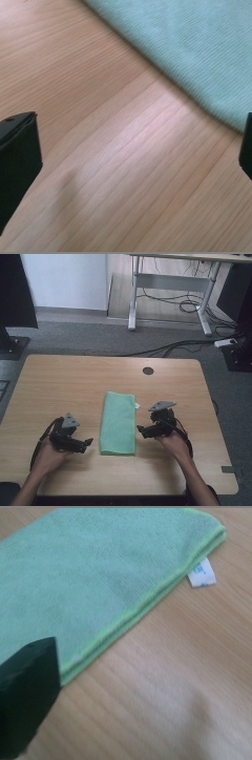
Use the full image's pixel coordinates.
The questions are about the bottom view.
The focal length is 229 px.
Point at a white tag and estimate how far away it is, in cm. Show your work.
Location: (203, 575)
Edge pixels: (188, 578), (212, 569)
Size in pixels = √((212 − 188)² + (578 − 569)²) = 26 px
Actual size ≈ 2.1 cm
Distance = focal length × actual size / size in pixels = 229 × 2.1 / 26 = 18.5 cm
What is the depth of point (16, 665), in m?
0.069
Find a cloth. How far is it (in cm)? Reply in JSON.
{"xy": [46, 587], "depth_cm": 17.0}
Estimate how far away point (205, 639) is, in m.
0.156
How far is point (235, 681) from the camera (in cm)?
14.4
